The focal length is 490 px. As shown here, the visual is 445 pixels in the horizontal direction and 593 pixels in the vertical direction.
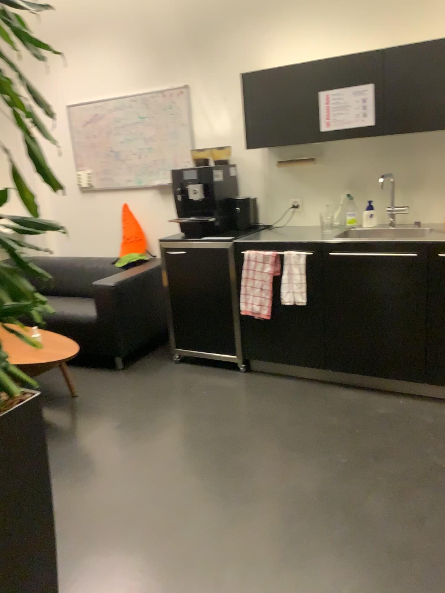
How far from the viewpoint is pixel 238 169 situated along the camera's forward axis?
3559 mm

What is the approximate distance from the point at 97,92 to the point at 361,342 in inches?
112

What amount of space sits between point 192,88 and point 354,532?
3.01m

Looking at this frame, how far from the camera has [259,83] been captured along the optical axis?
3.03m

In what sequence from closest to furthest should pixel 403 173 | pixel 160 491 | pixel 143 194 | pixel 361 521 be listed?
pixel 361 521 < pixel 160 491 < pixel 403 173 < pixel 143 194

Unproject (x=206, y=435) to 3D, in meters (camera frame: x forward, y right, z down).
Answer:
(2.57, -0.08, 0.76)

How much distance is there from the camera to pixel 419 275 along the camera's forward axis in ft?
8.49

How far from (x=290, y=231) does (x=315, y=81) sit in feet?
3.16

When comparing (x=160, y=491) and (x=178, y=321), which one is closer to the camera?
(x=160, y=491)

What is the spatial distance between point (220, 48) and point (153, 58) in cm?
55

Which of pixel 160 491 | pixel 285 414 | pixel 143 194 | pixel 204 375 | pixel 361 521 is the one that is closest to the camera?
pixel 361 521

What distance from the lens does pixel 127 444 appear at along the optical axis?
253cm

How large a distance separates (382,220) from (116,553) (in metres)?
2.43

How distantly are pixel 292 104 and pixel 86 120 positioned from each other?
1.95 m

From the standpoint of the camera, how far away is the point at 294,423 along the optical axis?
8.54ft

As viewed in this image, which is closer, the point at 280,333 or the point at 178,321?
the point at 280,333

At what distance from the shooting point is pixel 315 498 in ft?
6.64

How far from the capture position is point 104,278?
11.1 feet

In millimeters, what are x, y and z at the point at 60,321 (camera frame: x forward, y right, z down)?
(3609, -1176, 234)

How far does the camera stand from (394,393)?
282 cm

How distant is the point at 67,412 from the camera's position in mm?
2914

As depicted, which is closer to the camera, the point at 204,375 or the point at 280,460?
the point at 280,460

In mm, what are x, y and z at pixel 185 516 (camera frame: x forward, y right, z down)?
(1986, -145, 910)
